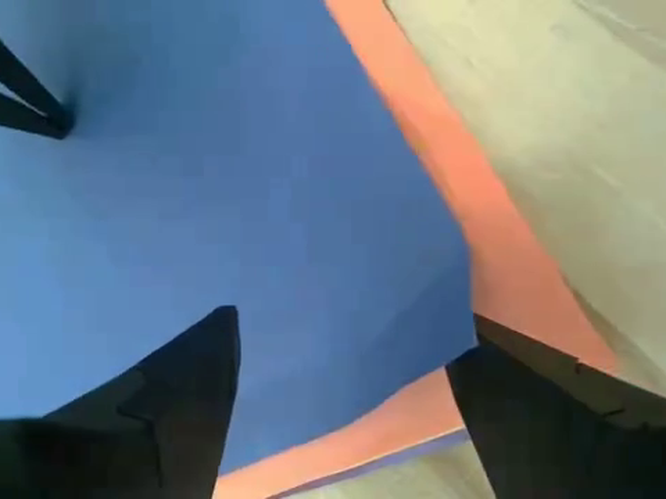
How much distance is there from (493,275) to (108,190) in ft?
0.45

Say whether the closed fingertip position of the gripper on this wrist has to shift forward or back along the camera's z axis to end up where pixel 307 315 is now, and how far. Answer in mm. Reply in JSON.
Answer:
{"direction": "forward", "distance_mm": 27}

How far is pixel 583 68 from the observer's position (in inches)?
4.20

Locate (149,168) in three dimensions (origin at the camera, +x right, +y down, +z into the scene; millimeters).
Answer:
(-65, -29, 156)

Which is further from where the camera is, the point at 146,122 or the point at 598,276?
the point at 146,122

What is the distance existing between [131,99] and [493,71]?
121 millimetres

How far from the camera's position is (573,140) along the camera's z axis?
10.8 cm

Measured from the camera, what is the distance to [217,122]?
0.474 ft

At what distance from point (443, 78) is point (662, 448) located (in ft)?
0.31

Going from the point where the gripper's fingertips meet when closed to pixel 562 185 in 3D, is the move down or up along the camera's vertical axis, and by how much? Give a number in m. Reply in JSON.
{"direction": "up", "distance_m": 0.034}

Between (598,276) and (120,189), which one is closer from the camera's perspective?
(598,276)

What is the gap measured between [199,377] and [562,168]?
9.4 centimetres

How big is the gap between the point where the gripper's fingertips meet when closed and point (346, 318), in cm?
2.2

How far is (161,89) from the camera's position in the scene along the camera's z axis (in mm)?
152

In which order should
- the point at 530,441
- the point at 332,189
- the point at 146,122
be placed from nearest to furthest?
the point at 530,441 < the point at 332,189 < the point at 146,122

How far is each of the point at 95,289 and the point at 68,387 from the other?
0.149 feet

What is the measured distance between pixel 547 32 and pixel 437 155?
1.46 inches

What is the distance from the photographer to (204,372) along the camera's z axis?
0.07m

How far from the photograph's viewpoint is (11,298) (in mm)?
189

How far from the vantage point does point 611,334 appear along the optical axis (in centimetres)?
10.8

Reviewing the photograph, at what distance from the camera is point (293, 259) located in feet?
0.45

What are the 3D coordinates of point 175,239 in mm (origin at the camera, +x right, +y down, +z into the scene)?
(-54, -4, 153)

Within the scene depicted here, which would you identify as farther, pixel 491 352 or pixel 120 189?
pixel 120 189

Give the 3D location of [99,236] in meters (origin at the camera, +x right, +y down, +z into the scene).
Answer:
(-0.089, -0.005, 0.167)

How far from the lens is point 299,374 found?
0.14 meters

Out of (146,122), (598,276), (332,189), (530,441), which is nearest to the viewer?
(530,441)

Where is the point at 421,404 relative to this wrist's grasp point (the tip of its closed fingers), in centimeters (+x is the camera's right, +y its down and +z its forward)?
(2.0, 2.4, 1.6)
